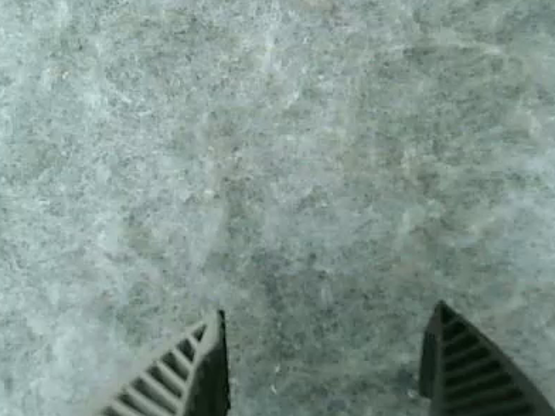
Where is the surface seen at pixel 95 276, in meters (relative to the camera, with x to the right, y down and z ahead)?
(-0.043, 0.016, 0.152)

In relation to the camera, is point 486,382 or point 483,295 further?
point 483,295

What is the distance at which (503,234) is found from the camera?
13.8cm

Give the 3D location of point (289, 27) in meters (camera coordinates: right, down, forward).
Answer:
(0.003, -0.044, 0.158)

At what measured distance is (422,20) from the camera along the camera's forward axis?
0.152 metres

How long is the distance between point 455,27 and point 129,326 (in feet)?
0.337

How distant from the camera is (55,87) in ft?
0.544

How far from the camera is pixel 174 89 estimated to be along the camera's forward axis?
160 millimetres

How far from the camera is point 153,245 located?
0.496ft

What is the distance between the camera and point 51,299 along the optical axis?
153 mm

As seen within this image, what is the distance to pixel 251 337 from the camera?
142 millimetres

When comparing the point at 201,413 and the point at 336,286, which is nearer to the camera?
the point at 201,413

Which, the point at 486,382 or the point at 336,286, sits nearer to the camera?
the point at 486,382

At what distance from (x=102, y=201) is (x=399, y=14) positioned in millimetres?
84

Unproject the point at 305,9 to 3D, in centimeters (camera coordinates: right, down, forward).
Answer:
(0.7, -4.8, 15.8)

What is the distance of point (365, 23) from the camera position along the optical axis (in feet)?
0.507

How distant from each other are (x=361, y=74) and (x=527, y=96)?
0.038 meters

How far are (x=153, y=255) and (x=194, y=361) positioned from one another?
0.047 metres

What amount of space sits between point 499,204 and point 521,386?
0.055 m

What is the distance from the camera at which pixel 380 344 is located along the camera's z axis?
137mm

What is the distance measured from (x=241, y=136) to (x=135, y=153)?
27 millimetres
